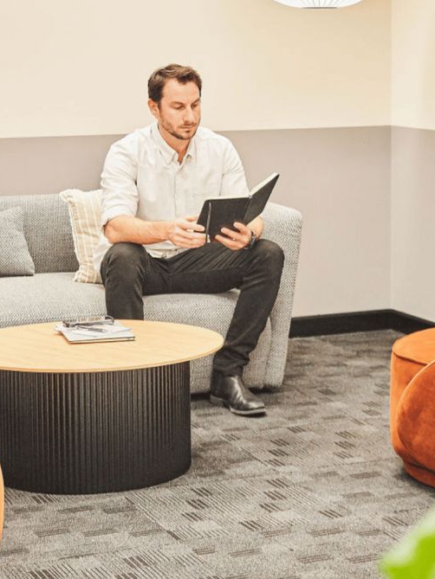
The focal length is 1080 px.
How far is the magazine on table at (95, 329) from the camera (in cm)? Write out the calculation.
Opposite edges: (57, 331), (129, 328)
Actual size ~ 22.8 cm
Size in pixels = sqrt((129 - 57)**2 + (331 - 328)**2) = 72 px
Distance = focal length * actual size / size in pixels = 1080 * 22.8 / 72 = 342.0 cm
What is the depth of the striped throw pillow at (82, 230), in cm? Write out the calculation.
Opposite edges: (79, 189), (80, 282)
Actual size ~ 38.8 cm
Size in pixels = sqrt((80 - 79)**2 + (282 - 189)**2) = 93 px
Distance = focal length * actual size / size in pixels = 1080 * 38.8 / 93 = 450.6 cm
